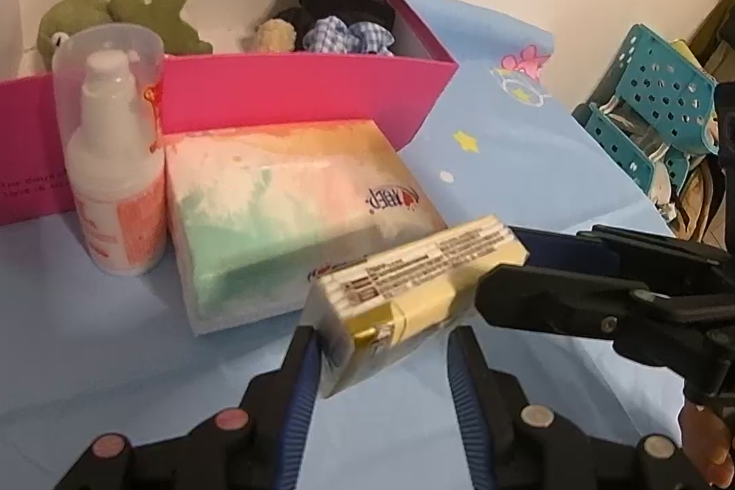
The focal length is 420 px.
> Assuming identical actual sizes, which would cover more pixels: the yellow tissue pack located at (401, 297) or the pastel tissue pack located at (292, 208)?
the yellow tissue pack
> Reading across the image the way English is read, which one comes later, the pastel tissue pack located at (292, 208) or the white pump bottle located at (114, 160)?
the pastel tissue pack
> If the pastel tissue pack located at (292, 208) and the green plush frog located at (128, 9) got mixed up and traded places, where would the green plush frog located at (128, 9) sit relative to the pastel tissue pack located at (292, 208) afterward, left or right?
right
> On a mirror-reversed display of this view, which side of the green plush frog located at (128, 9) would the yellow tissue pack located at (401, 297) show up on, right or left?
left
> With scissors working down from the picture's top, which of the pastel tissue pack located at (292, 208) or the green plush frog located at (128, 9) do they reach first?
the green plush frog
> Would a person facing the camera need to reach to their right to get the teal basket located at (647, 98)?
no
